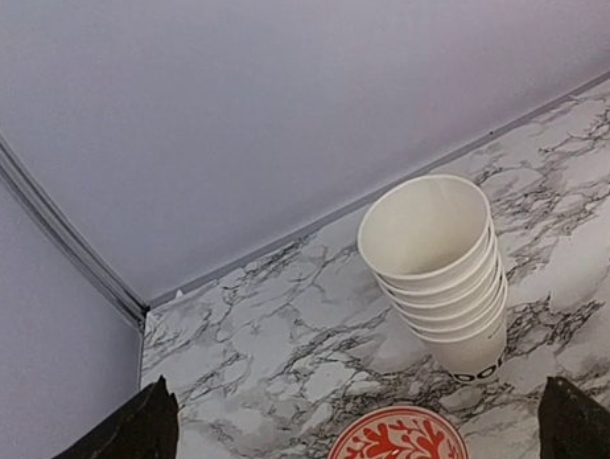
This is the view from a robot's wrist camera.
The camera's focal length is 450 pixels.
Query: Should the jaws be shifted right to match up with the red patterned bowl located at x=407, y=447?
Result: yes
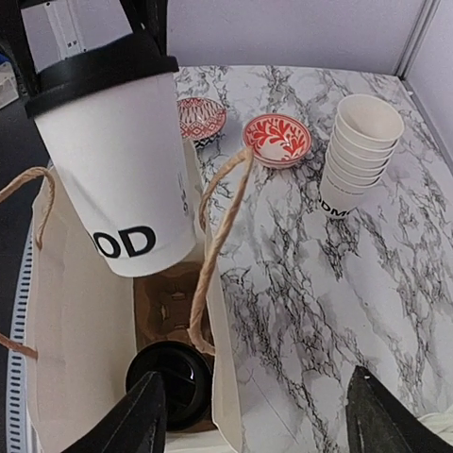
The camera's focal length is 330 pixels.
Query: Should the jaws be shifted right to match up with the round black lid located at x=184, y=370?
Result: no
